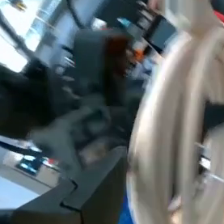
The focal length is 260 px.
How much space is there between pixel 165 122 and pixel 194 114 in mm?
13

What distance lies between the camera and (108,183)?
7.8 centimetres

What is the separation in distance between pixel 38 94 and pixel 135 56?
2.038 m

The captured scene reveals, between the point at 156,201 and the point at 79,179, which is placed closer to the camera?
the point at 79,179

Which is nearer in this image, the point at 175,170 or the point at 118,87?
the point at 175,170

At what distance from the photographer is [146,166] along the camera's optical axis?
11.3cm

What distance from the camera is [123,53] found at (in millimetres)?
240

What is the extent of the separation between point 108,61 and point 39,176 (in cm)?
519.0

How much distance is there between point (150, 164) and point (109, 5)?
16.045 ft

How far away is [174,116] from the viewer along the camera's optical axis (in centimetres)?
11.0

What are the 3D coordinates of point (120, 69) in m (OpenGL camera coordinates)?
(0.009, 0.039, -0.242)

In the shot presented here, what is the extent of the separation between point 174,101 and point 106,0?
4.907 meters

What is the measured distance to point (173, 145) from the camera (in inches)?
4.35

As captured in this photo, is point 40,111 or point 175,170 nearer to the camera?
point 175,170

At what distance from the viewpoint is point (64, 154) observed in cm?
16.4

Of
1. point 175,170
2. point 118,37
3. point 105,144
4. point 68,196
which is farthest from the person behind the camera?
point 118,37

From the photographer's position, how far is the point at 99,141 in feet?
0.586

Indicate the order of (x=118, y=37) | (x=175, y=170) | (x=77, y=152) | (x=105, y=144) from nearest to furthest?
1. (x=175, y=170)
2. (x=77, y=152)
3. (x=105, y=144)
4. (x=118, y=37)

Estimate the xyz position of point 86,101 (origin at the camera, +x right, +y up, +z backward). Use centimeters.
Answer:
(-2.1, 0.9, -23.3)

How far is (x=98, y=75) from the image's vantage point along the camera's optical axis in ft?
0.746

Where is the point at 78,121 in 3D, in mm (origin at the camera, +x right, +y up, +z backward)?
(-20, -6, -166)

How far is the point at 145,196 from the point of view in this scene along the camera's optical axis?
11.6cm

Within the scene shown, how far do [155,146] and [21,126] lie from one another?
0.158 m
